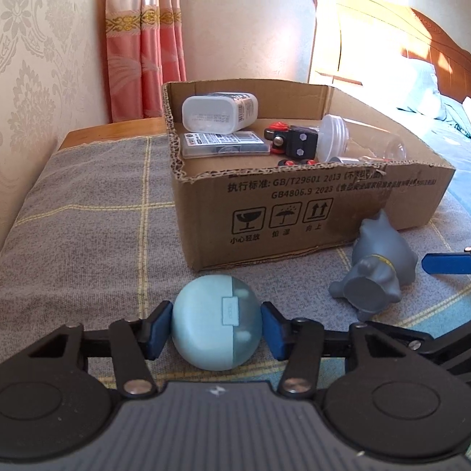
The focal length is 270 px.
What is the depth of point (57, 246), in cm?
18.7
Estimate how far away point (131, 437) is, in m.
0.04
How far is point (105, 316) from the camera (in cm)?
15.9
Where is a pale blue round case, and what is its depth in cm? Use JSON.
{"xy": [217, 321], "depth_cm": 12.5}
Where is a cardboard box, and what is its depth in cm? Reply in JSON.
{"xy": [241, 208], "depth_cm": 15.0}
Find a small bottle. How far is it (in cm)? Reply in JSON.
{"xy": [221, 112], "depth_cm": 25.6}
